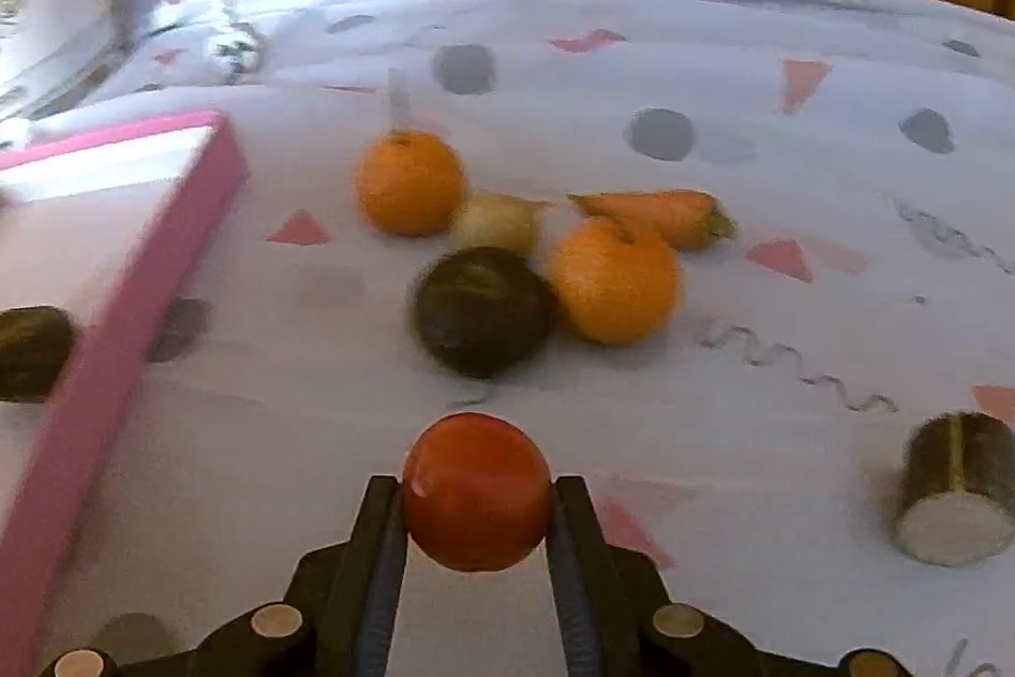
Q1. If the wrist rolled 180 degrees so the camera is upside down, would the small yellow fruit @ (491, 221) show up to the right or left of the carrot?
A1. Right

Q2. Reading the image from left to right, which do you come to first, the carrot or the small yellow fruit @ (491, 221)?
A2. The small yellow fruit

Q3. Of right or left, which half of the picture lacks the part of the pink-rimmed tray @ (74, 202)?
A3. Right

